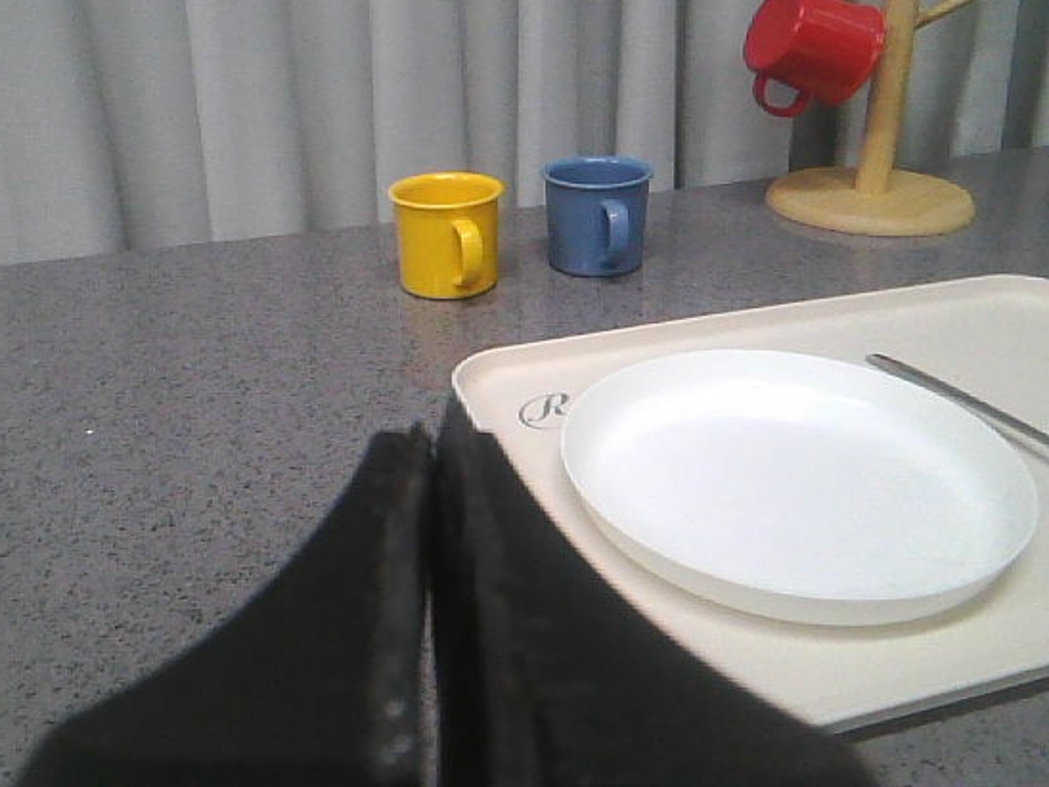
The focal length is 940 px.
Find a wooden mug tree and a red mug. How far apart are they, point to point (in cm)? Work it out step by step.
Wooden mug tree: pixel (871, 198), depth ~ 75.8 cm
Red mug: pixel (812, 41), depth ~ 68.0 cm
Difference in the image plane ~ 13.2 cm
Depth difference = 75.8 - 68.0 = 7.8 cm
Straight-line distance = sqrt(difference in the image plane**2 + depth difference**2) = sqrt(13.2**2 + 7.8**2) = 15.3 cm
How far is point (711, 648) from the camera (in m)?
0.33
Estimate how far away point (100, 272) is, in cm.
71.7
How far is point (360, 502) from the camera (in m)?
0.10
